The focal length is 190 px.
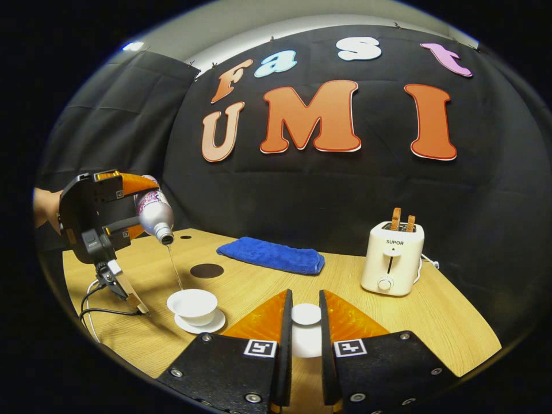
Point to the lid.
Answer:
(306,314)

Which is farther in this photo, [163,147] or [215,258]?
[163,147]

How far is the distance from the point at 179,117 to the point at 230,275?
120.8cm

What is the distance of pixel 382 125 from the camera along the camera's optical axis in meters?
0.418

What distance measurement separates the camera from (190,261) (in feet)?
1.746

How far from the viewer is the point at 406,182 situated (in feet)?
1.369

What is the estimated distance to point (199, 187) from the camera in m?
0.893

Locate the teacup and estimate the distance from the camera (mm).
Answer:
[192,302], 228 mm

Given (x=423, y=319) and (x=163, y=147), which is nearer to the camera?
(x=423, y=319)

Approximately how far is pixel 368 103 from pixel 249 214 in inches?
24.92

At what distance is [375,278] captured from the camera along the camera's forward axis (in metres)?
0.312

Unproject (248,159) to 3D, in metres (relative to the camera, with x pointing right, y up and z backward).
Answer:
(-0.114, 0.215, -0.712)

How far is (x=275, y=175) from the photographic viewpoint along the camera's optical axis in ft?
2.140

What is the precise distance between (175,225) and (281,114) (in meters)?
0.946

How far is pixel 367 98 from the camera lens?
0.422 m

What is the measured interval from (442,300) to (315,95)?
76.0 centimetres

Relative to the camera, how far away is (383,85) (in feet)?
1.254

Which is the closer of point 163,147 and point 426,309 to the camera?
point 426,309

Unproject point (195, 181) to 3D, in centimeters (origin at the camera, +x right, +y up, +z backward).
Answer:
(-43.7, 15.1, -91.1)
